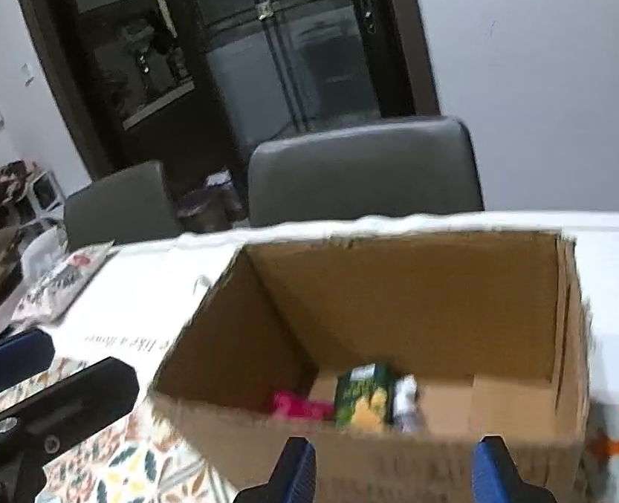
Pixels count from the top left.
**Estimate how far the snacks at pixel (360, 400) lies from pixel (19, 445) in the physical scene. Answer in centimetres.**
Close to 28.3 centimetres.

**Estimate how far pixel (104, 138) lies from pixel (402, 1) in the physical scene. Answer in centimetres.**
Close to 148.9 centimetres.

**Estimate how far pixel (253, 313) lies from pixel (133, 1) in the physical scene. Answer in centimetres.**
Close to 297.0 centimetres.

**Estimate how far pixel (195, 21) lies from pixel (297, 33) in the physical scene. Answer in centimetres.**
Close to 40.1 centimetres.

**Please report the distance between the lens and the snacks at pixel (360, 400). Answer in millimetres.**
I'd say 340 millimetres.

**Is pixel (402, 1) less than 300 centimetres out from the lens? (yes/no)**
yes

